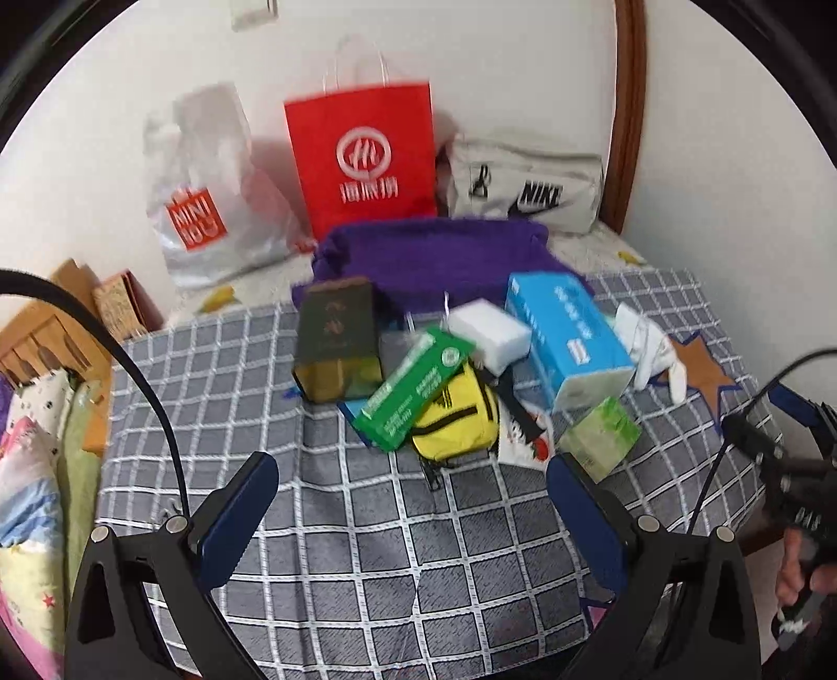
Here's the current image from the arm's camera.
Carrying the grey checked cloth at pixel [366, 544] to the white Nike bag at pixel [529, 183] means a horizontal move to the right in the frame.
Moving the green tissue pack over to the silver plastic bag at pixel [210, 189] requires a horizontal shift in the frame to the left.
Horizontally in the image, the dark box at pixel [338, 340] is, relative to the white sponge block at pixel [489, 330], to the left.
toward the red paper bag at pixel [366, 157], the camera-relative depth direction for the green tissue pack: farther
toward the grey checked cloth at pixel [366, 544], the camera-relative depth direction for the white Nike bag at pixel [529, 183]: closer
In the photo, the blue tissue box at pixel [573, 335] appears, relative to the long green box at pixel [414, 390], more to the right.
the depth move for the blue tissue box at pixel [573, 335] to reach the white Nike bag at pixel [529, 183], relative to the camera, is farther
